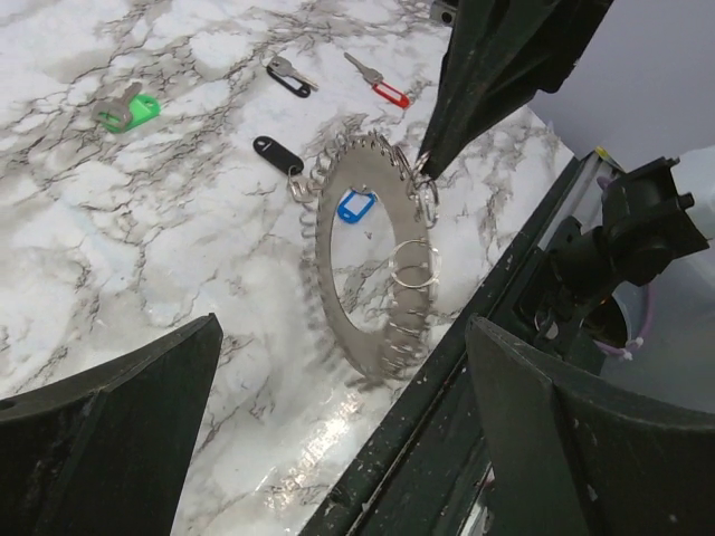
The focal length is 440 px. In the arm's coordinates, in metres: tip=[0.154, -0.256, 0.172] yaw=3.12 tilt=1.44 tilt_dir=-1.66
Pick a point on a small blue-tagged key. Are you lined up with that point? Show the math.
Small blue-tagged key: pixel (353, 207)
Going straight down, the gripper lands at: (236, 423)
Gap right in the image: about 0.075 m
Gap up in the image: about 0.193 m
Image right, in the arm's axes = (cos(yaw), sin(yaw)) = (cos(3.12), sin(3.12)) = (-1.000, 0.022)
Image up, in the arm's axes = (-sin(yaw), cos(yaw)) = (-0.022, -1.000)
Move = gap right * image right + gap up * image up = 0.075 * (-1.000, 0.022) + 0.193 * (-0.022, -1.000) = (-0.079, -0.191) m
New position = tip + move = (0.154, -0.256) + (-0.079, -0.191) = (0.075, -0.447) m
Distance to move = sqrt((-0.079)^2 + (-0.191)^2) = 0.207 m
Lined up (within 0.02 m)? 0.207 >= 0.02, so no
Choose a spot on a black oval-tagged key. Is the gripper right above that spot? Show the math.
Black oval-tagged key: pixel (276, 155)
Going straight down, the gripper lands at: (236, 423)
Gap right in the image: about 0.000 m
Gap up in the image: about 0.220 m
Image right, in the arm's axes = (cos(yaw), sin(yaw)) = (cos(3.12), sin(3.12)) = (-1.000, 0.022)
Image up, in the arm's axes = (-sin(yaw), cos(yaw)) = (-0.022, -1.000)
Move = gap right * image right + gap up * image up = 0.000 * (-1.000, 0.022) + 0.220 * (-0.022, -1.000) = (-0.005, -0.220) m
New position = tip + move = (0.154, -0.256) + (-0.005, -0.220) = (0.149, -0.476) m
Distance to move = sqrt((-0.005)^2 + (-0.220)^2) = 0.220 m
Lined up (within 0.02 m)? 0.220 >= 0.02, so no
